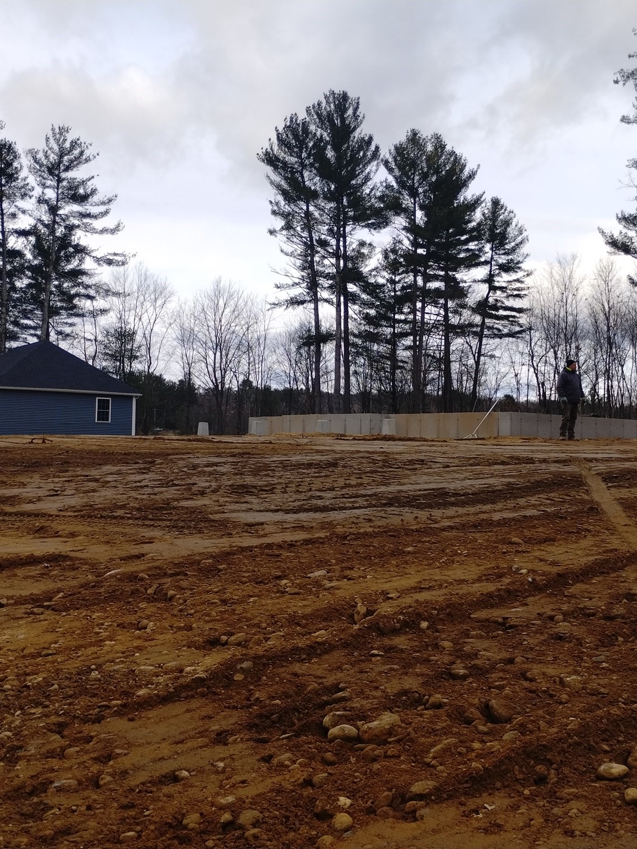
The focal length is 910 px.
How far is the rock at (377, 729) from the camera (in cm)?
397.5
